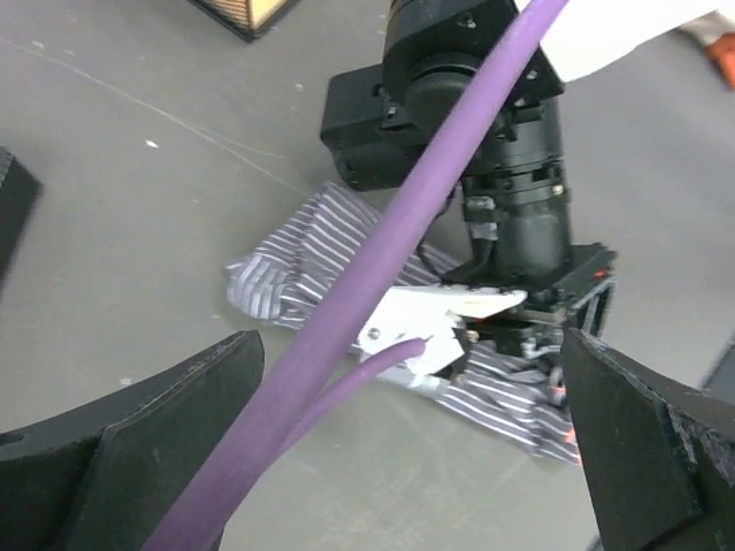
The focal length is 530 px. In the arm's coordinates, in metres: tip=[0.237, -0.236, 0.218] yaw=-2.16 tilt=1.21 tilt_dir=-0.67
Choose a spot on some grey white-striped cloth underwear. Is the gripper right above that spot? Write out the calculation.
Grey white-striped cloth underwear: at (280, 282)
Spot straight below the gripper: (346, 409)
Error right in the picture ≈ -0.046 m
Error up in the picture ≈ 0.078 m
Picture right, in the arm's axes = (cos(yaw), sin(yaw)) = (cos(-2.16), sin(-2.16)) = (-0.556, -0.831)
Picture up, in the arm's axes = (-sin(yaw), cos(yaw)) = (0.831, -0.556)
Move = error right × picture right + error up × picture up = -0.046 × (-0.556, -0.831) + 0.078 × (0.831, -0.556) = (0.090, -0.005) m
New position = tip + move = (0.237, -0.236) + (0.090, -0.005) = (0.327, -0.241) m
Length of the move = √(0.090² + (-0.005)²) = 0.090 m
Lined up (within 0.02 m)? 0.090 ≥ 0.02, so no
